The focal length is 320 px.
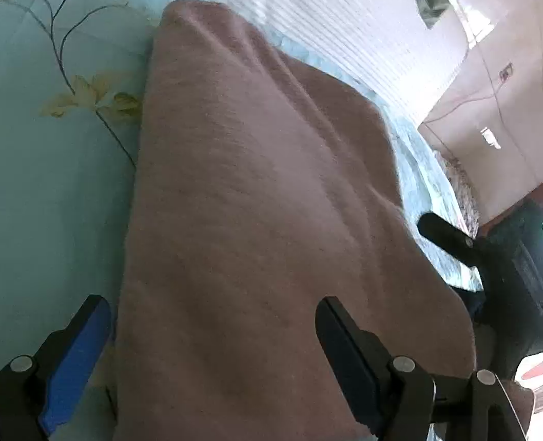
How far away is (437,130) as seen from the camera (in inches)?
54.33

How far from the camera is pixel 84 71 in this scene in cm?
16.6

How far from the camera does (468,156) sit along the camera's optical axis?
1620 mm

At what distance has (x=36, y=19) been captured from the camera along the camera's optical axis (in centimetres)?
14.6

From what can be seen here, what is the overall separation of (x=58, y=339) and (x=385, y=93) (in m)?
0.721

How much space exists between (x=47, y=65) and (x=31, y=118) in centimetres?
5.0

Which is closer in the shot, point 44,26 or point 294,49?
point 44,26

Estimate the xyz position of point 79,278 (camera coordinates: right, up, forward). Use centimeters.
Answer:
(-8.3, -2.6, 11.8)

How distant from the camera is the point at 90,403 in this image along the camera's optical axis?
101mm

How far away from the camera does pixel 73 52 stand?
16.4 centimetres

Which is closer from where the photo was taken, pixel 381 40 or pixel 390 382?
pixel 390 382

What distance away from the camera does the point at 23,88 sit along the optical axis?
13.1 centimetres

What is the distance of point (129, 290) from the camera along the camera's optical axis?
0.118m

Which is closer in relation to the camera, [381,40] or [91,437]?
[91,437]

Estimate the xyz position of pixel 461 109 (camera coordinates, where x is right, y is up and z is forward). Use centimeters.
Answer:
(94.4, 51.1, 126.0)

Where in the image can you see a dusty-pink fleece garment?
(260, 240)

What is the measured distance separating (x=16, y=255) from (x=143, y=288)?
0.191 ft

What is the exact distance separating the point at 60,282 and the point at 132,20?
0.228 meters
